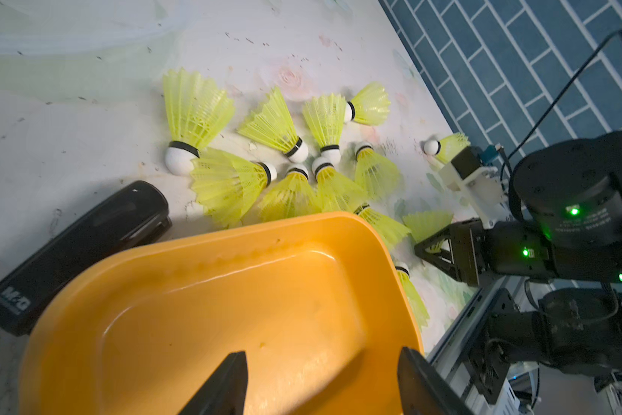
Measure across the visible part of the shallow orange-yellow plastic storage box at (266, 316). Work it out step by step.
Real size ≈ 25.7 cm
Edges: (41, 316), (412, 316)
Size in the image = 412 - 41 = 371 px
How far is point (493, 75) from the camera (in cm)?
56.5
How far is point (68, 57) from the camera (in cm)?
22.0
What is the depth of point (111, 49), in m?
0.243
